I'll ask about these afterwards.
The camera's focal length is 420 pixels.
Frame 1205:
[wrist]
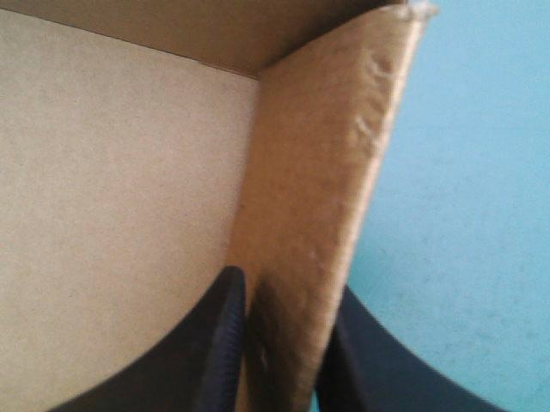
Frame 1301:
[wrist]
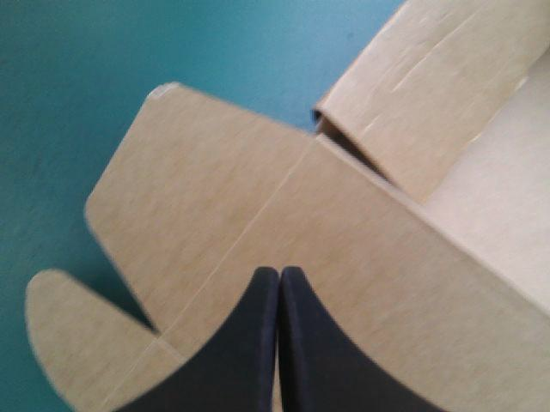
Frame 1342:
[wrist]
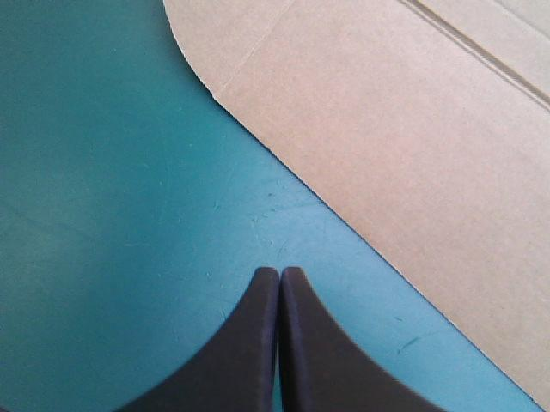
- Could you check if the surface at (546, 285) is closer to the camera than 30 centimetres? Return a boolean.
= True
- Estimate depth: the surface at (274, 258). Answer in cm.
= 20.3
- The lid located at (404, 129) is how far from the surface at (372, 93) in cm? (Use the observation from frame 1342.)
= 2.5
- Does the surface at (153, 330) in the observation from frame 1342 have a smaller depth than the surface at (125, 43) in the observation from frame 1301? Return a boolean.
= True
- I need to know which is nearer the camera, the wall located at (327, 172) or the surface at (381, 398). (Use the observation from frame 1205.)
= surface at (381, 398)
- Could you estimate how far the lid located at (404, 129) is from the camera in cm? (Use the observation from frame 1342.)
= 21.1
